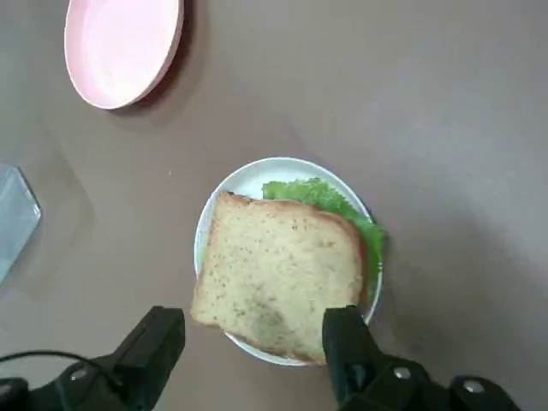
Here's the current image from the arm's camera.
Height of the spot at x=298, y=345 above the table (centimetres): 7.1
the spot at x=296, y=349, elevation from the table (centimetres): 7.1
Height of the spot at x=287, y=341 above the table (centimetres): 7.2
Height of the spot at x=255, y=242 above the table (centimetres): 6.6
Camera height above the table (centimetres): 28.2
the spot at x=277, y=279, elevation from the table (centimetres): 6.8
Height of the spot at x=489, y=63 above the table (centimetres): 0.0
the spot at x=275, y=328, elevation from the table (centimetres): 7.2
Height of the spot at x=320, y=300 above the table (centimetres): 6.8
